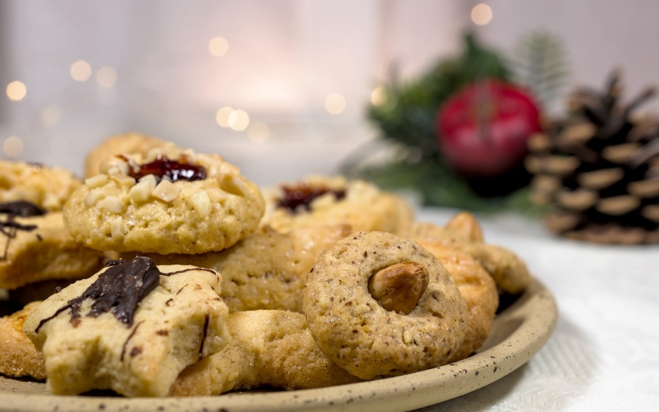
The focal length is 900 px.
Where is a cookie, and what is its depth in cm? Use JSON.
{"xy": [264, 266], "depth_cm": 21.9}
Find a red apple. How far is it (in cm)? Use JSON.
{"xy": [487, 129], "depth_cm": 38.6}
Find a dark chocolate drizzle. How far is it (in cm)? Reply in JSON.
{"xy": [116, 290], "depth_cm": 18.5}
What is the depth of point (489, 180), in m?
0.406
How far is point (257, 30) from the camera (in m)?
0.545
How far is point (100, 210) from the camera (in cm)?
21.0
